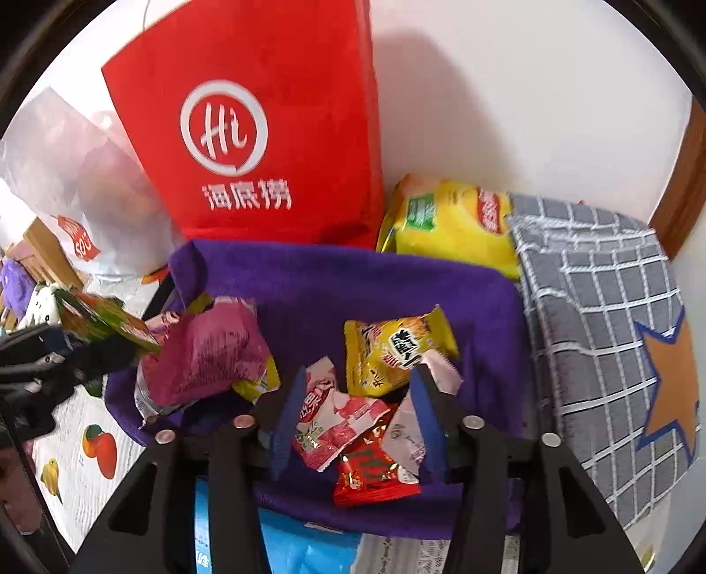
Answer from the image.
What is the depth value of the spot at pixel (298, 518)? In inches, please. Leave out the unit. 4.6
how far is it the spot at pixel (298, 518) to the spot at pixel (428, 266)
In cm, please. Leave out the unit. 20.9
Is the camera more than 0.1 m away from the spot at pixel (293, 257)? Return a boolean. true
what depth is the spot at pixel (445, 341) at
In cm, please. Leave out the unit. 17.1
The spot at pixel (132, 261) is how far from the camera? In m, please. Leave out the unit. 0.258
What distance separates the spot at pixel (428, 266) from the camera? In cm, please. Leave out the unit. 22.4
